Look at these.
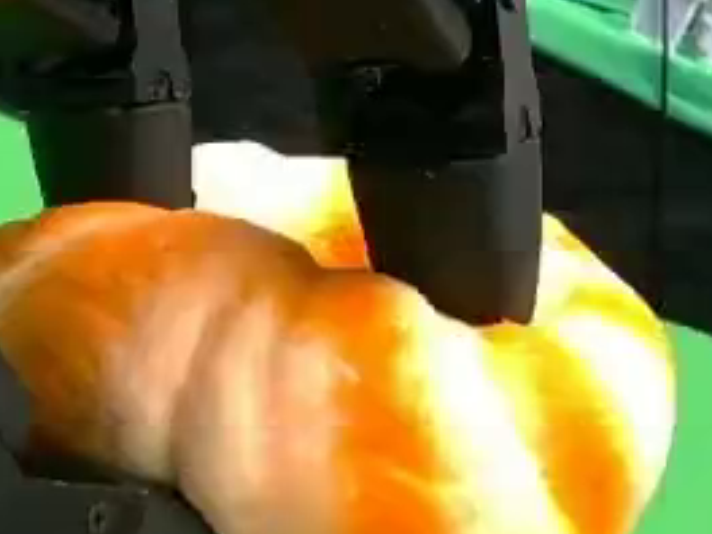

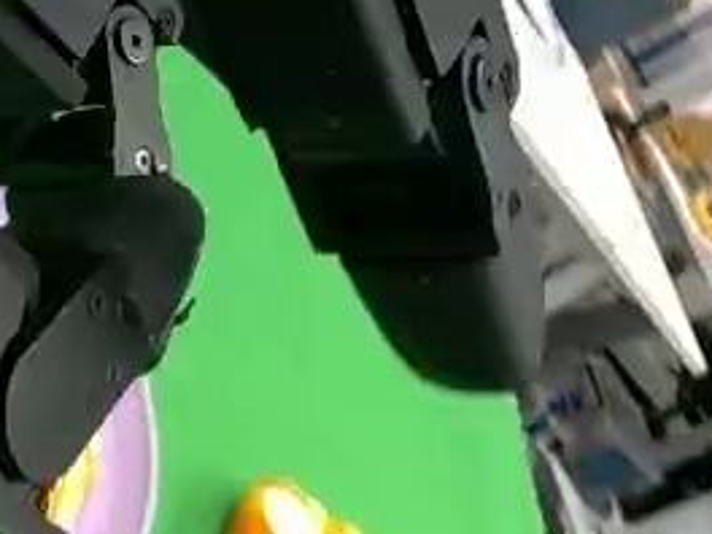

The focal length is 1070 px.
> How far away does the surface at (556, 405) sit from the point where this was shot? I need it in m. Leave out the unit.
3.300
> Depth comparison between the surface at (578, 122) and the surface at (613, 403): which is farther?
surface at (613, 403)
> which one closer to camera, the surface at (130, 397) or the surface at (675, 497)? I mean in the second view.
surface at (130, 397)
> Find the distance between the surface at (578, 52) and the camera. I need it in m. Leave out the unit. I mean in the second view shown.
1.880
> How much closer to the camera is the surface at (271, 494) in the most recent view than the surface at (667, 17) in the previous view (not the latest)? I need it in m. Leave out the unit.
0.379
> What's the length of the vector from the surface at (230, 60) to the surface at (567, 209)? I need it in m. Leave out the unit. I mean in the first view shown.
0.312
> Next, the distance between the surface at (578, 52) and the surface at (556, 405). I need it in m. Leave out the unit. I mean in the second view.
1.649
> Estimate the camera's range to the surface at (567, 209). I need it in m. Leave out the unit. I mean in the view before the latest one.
0.910
